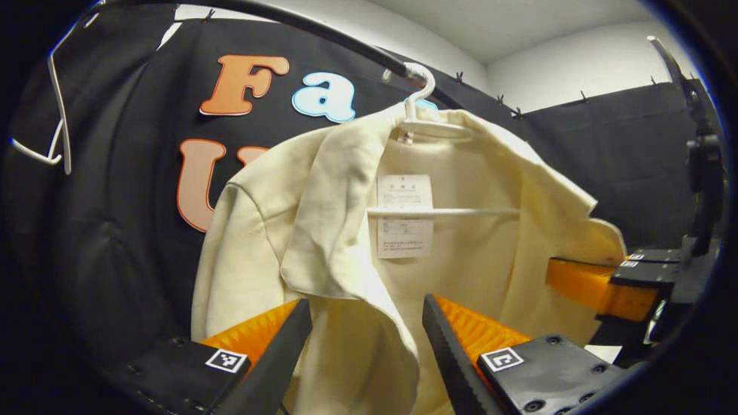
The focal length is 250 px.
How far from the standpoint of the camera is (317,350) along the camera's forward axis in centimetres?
18.9

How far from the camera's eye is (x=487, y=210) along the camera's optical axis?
23.7 cm

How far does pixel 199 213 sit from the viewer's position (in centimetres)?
66.7

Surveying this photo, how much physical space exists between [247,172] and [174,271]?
2.567 ft

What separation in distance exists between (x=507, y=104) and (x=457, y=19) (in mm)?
1157

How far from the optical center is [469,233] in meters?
0.243

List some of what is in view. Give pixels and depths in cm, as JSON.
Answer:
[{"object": "cream jacket", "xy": [368, 255], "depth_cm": 19.3}]

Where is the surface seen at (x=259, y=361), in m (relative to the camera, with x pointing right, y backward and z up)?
(-0.044, -0.072, -0.073)

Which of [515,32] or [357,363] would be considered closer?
[357,363]

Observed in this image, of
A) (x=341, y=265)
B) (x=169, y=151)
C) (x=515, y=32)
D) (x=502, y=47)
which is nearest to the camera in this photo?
(x=341, y=265)

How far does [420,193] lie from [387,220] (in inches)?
1.94

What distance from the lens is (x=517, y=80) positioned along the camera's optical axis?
1.715m

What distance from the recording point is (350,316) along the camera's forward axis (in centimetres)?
19.7

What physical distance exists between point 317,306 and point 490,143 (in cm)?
25.4

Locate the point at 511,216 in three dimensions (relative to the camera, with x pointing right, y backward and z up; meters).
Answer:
(0.157, -0.233, -0.014)

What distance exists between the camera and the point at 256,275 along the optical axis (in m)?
0.201

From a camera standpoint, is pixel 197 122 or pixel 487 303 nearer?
pixel 487 303

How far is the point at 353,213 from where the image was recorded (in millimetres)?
195
